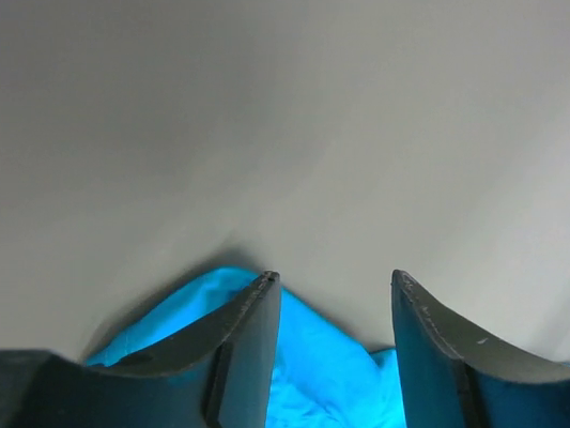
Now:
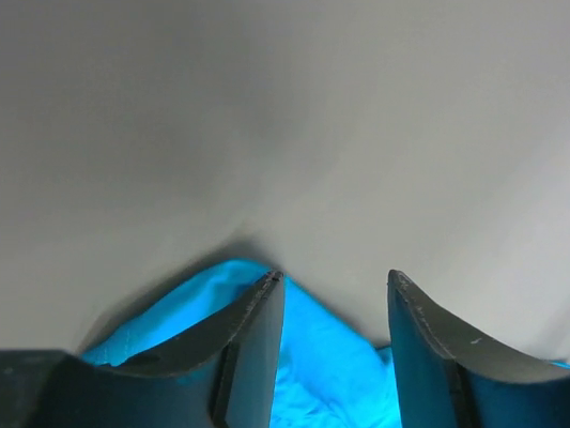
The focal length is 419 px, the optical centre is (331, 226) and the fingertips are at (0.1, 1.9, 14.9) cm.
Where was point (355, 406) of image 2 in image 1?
[353, 409]
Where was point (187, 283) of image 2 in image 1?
[180, 290]
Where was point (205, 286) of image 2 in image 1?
[197, 293]
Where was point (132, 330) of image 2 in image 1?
[130, 335]
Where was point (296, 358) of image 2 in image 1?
[290, 360]
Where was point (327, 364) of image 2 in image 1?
[322, 367]
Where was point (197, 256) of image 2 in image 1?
[190, 263]
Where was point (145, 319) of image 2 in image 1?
[142, 325]
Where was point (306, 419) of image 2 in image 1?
[302, 421]
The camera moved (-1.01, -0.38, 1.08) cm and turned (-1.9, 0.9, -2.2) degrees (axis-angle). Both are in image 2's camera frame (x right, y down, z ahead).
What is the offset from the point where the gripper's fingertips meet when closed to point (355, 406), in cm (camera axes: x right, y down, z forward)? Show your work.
Match in image 1: (353, 409)
Lens distortion: small
With the camera's turn undone = (353, 409) rotated by (1.9, -0.9, 2.2) degrees = (339, 393)
Shift in x = 339 - 355 = -16 px
Pixels from centre = 339 - 331 = 8 px
Depth = (focal length · move right - pixels from centre · move ahead) / shift = (419 · (-1.01) - 8 · 1.08) / (-16) = (-423.19 - 8.64) / (-16) = -431.83 / (-16) = 27.0 cm
Right of the camera = (x - centre x) · depth / focal length = (355 - 331) · 27.0 / 419 = 1.5 cm
Down from the camera = (y - centre y) · depth / focal length = (406 - 226) · 27.0 / 419 = 11.6 cm
Offset = (right, down, depth) - fingertips = (1.5, 11.6, 27.0) - (0.1, 1.9, 14.9) = (1.4, 9.7, 12.1) cm
Would closing now pinch that exact spot? no
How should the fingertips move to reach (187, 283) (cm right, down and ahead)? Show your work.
Match in image 1: (180, 290)
Lens distortion: small
With the camera's turn undone = (180, 290) rotated by (1.9, -0.9, 2.2) degrees = (171, 270)
Shift in x = 171 - 187 = -16 px
Pixels from centre = 171 - 331 = -160 px
Depth = (focal length · move right - pixels from centre · move ahead) / shift = (419 · (-1.01) - (-160) · 1.08) / (-16) = (-423.19 - (-172.8)) / (-16) = -250.39 / (-16) = 15.6 cm
Right of the camera = (x - centre x) · depth / focal length = (187 - 331) · 15.6 / 419 = -5.4 cm
Down from the camera = (y - centre y) · depth / focal length = (283 - 226) · 15.6 / 419 = 2.1 cm
Offset = (right, down, depth) - fingertips = (-5.4, 2.1, 15.6) - (0.1, 1.9, 14.9) = (-5.5, 0.2, 0.7) cm
Would closing now pinch that exact spot? no
